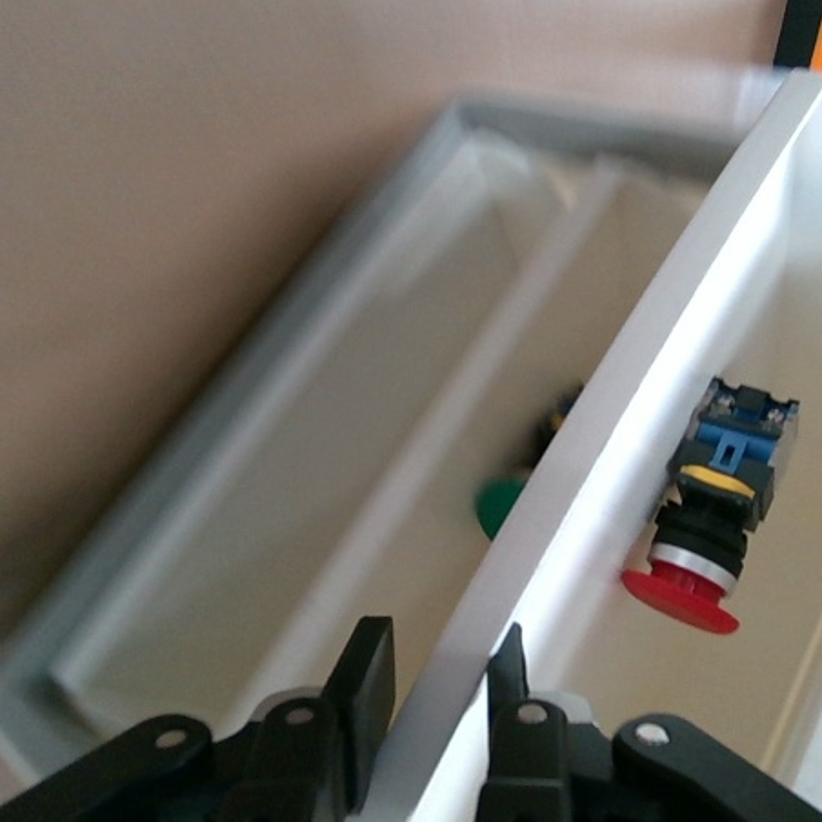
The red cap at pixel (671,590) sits 0.177 metres from the camera.
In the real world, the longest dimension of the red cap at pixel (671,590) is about 0.031 metres.
